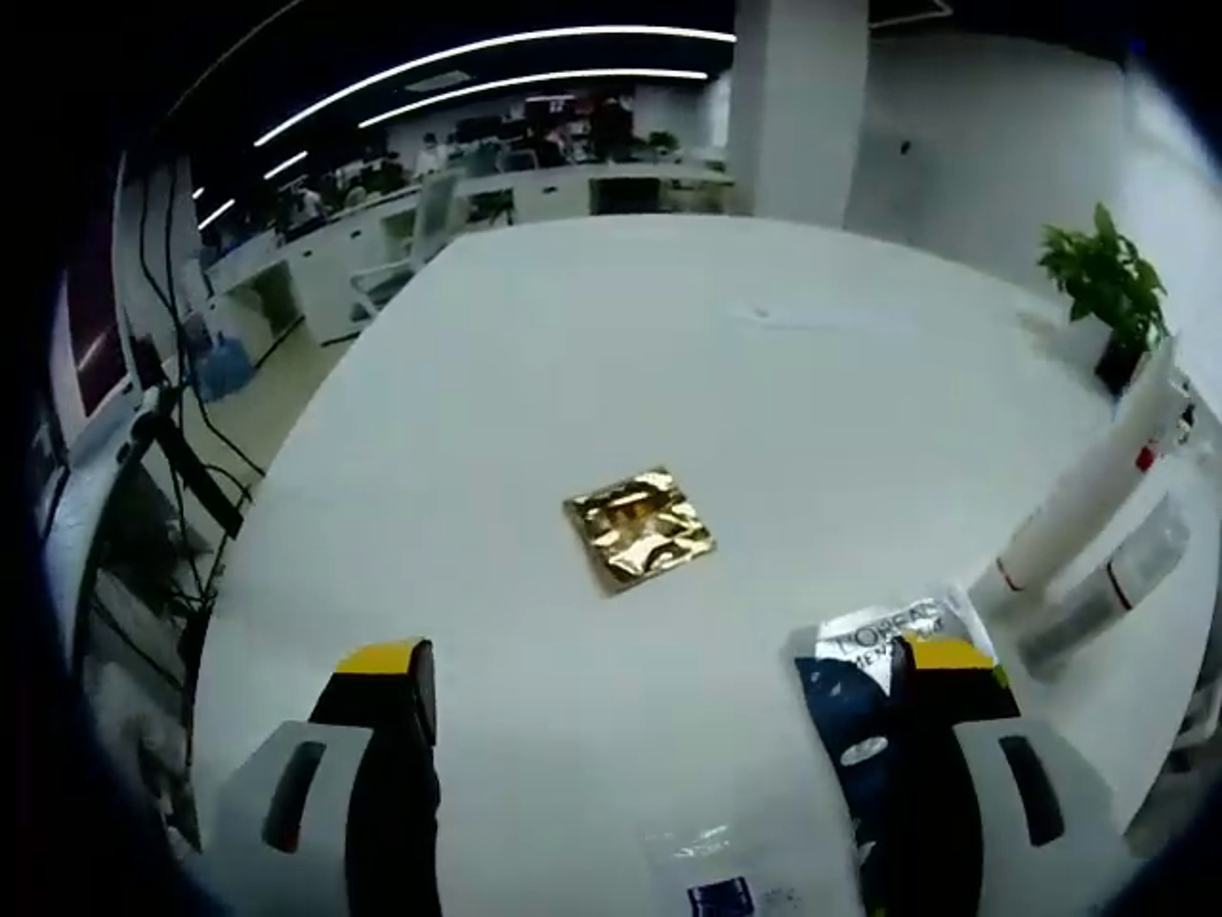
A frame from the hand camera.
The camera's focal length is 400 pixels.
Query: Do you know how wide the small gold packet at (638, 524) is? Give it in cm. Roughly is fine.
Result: Close to 6cm.
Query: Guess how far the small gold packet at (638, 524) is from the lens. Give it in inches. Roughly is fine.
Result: Maybe 8in.
